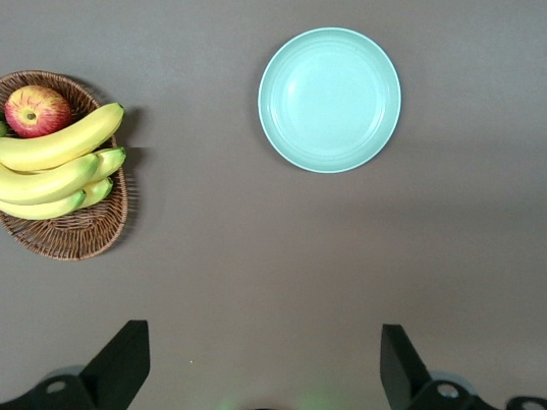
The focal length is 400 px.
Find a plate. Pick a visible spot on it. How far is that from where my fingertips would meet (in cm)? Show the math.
Where the fingertips would meet: pixel (265, 346), depth ≈ 16.4 cm
Plate: pixel (329, 96), depth ≈ 56.9 cm
Forward = object depth - fingertip depth = 56.9 - 16.4 = 40.5 cm
Right of the fingertips ≈ 6.7 cm
Down from the fingertips ≈ -20.9 cm
Total distance = sqrt(forward^2 + right^2 + down^2) = sqrt(40.5^2 + 6.7^2 + (-20.9)^2) = 46.1 cm
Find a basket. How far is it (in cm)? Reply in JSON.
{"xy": [75, 236], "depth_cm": 61.4}
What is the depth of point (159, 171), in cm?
60.1
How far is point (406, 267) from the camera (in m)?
0.639
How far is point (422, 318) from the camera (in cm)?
66.1
